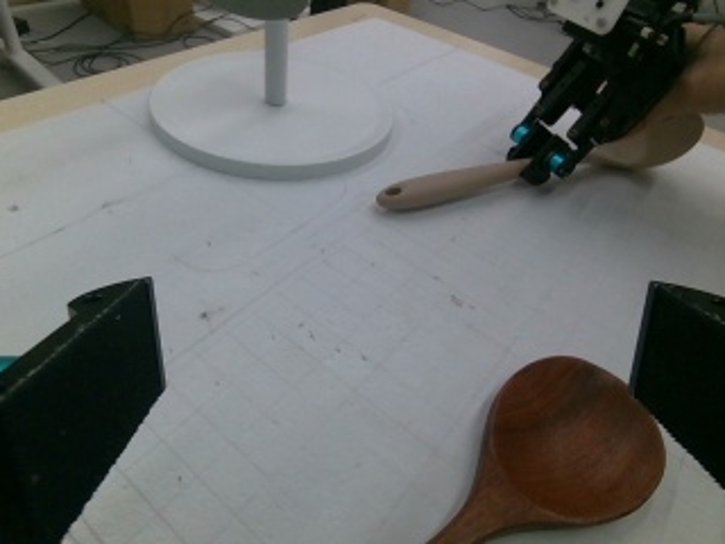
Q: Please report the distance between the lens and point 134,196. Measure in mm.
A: It's about 328mm away.
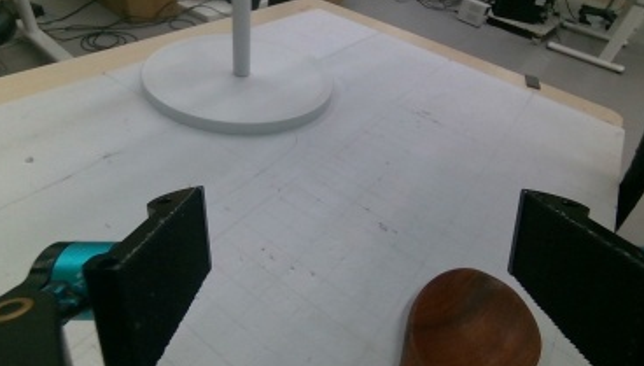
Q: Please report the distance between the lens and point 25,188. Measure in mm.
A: It's about 277mm away.
